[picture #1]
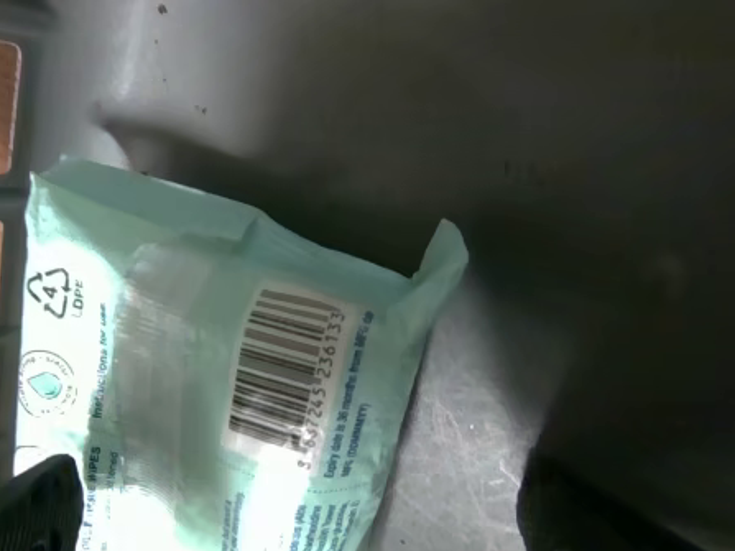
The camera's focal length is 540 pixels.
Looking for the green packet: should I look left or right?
left
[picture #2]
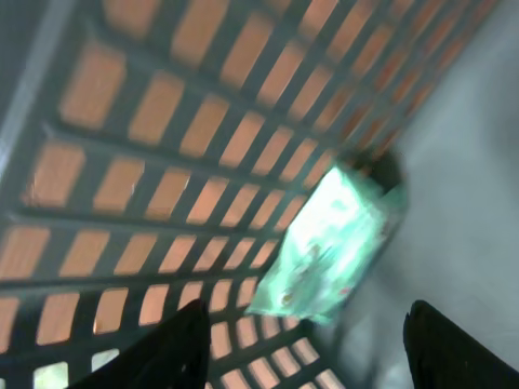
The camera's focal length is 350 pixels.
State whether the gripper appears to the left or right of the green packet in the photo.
left
